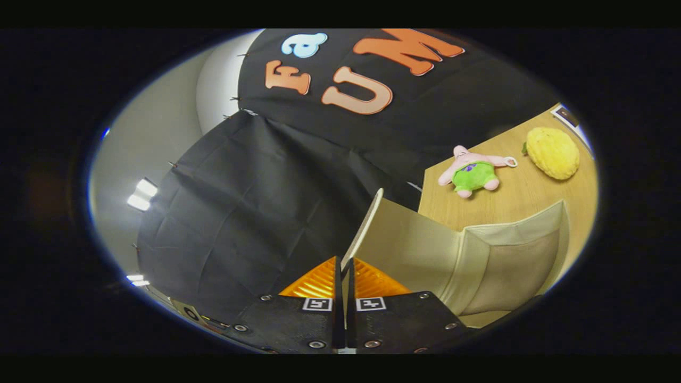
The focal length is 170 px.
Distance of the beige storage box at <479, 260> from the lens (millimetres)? about 203 millimetres
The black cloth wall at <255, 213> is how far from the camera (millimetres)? about 682 millimetres
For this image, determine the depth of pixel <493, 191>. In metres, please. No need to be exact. about 0.33 metres
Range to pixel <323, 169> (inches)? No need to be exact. about 35 inches
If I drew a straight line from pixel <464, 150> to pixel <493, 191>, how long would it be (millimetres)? about 196 millimetres
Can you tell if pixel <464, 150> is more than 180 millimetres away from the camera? yes
